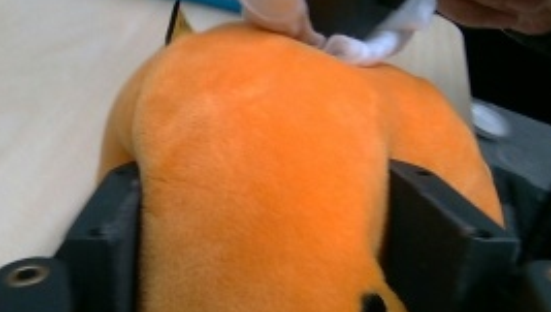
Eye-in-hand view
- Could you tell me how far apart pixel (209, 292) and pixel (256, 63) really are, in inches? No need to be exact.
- 2 inches
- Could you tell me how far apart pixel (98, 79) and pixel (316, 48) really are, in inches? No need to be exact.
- 6 inches
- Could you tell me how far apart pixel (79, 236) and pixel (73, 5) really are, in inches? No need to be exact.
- 10 inches
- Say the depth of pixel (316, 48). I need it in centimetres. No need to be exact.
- 12 centimetres
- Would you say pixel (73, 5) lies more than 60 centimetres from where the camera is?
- No
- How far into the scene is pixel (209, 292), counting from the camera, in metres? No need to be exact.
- 0.07 metres
